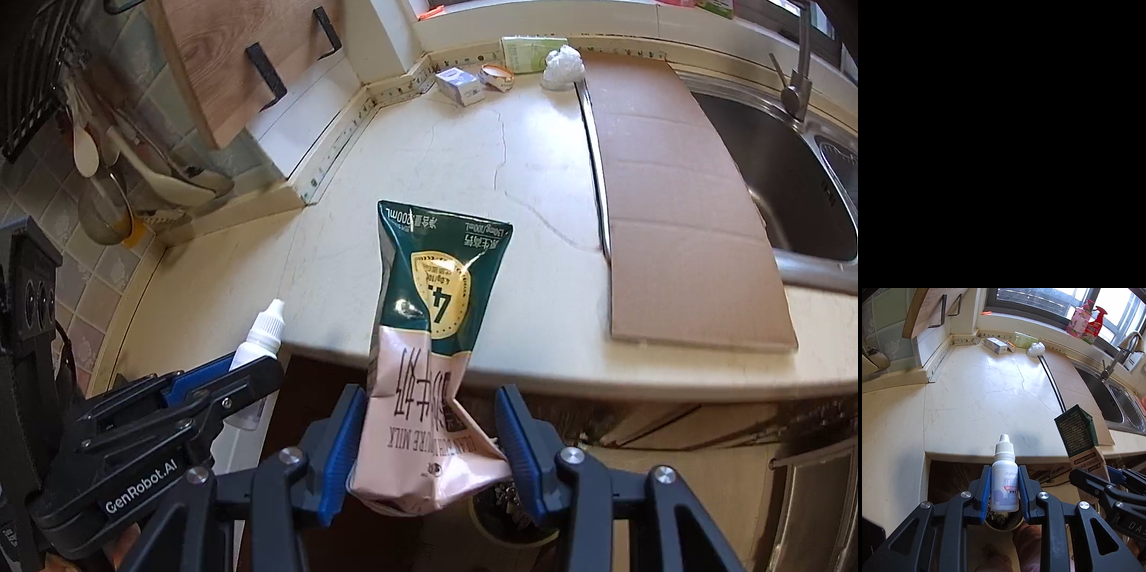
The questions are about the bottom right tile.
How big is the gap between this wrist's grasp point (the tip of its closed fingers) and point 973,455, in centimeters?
10.5

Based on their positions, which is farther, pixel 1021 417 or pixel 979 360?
pixel 979 360

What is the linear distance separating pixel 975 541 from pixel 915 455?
0.838 m

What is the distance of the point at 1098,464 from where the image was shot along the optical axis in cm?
11.8

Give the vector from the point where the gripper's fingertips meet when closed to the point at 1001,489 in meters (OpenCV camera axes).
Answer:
(0.000, 0.007, -0.028)

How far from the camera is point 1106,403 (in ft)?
1.823

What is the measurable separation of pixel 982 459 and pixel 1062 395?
0.270 m

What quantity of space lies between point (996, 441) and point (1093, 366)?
78.4 centimetres

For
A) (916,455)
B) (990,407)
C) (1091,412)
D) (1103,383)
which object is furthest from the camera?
(1103,383)

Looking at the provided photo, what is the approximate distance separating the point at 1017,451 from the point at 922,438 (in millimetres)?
178

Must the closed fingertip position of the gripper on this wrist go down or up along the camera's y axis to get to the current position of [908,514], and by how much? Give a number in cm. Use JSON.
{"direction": "down", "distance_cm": 9.1}

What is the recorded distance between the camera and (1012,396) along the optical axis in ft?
1.018

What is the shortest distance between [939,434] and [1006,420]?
133 mm

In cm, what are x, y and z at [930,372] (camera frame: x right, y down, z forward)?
(-18.8, -15.2, 28.9)

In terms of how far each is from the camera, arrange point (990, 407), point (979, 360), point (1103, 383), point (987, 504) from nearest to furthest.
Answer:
point (987, 504) → point (990, 407) → point (979, 360) → point (1103, 383)

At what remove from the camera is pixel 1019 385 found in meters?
0.339

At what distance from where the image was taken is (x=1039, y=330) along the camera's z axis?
49.2cm

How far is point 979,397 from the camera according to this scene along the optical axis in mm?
290

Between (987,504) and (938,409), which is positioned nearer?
(987,504)

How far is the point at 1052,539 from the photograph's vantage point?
4.2 cm

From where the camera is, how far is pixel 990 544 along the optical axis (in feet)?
2.164

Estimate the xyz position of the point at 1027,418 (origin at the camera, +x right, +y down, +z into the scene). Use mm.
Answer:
(49, -24, 282)

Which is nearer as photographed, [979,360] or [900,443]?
[900,443]

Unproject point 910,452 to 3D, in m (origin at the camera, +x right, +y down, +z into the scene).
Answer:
(-0.168, 0.039, 0.197)

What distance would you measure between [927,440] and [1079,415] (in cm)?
24.1

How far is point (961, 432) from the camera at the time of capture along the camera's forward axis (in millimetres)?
237

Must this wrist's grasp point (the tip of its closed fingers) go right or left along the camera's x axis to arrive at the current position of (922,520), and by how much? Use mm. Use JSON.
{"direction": "left", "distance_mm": 41}
